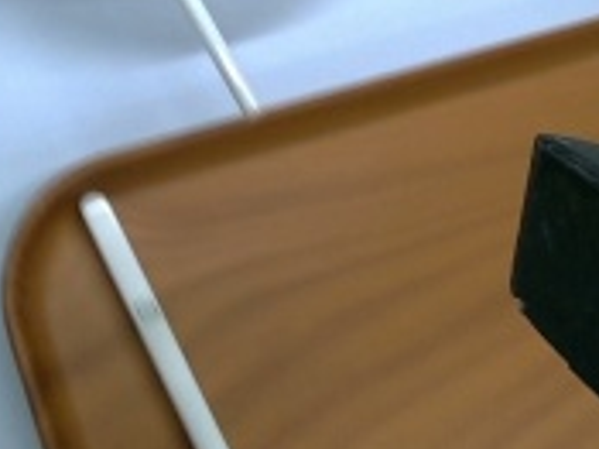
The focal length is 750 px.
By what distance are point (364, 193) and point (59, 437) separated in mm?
97

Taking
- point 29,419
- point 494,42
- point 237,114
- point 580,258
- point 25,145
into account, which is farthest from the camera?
point 494,42

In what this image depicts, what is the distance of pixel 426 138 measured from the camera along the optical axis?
0.213m

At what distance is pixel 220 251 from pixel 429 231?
57 millimetres

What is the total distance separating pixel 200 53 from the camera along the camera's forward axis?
0.203 metres

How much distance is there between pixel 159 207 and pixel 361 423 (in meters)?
0.069

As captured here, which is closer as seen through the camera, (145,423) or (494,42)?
(145,423)

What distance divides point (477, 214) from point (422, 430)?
60 millimetres

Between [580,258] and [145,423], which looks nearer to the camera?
[580,258]

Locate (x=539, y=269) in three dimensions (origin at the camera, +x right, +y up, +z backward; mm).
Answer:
(30, -6, -103)

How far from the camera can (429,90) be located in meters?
0.214

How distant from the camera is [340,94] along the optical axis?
196mm

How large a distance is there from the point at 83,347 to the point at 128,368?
0.036 feet

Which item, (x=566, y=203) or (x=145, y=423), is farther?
(x=145, y=423)

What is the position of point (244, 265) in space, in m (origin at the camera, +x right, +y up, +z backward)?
(-0.014, -0.010, -0.182)

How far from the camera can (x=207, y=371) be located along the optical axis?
0.170 meters

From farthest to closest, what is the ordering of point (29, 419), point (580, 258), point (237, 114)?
point (237, 114), point (29, 419), point (580, 258)

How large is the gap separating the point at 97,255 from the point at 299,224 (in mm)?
52

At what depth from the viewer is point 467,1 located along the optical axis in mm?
240

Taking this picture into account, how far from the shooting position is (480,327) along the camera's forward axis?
19.6 cm

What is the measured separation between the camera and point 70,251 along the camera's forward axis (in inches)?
6.64

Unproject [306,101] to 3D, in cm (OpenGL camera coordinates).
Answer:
(0.1, 3.2, -19.2)

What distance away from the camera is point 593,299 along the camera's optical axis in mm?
94
